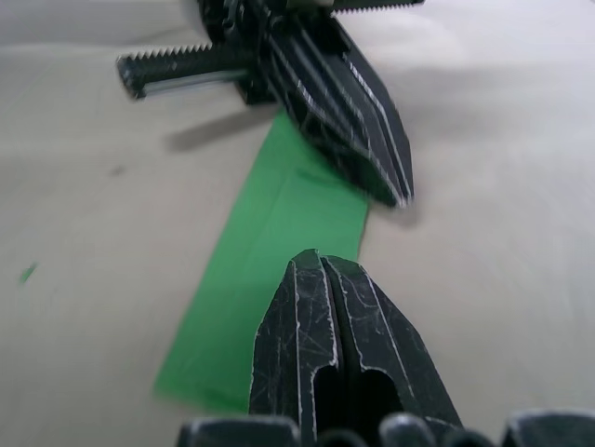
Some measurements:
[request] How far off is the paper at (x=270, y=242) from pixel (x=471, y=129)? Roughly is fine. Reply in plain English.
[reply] It's about 10cm.
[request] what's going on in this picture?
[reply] black, scratched-up gripper parts are sitting over a flat green strip on a pale surface.
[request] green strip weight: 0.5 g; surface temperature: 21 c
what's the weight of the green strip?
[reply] 0.5 g
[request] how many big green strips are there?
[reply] just one
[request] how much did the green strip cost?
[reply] i can't tell its price from a photo.
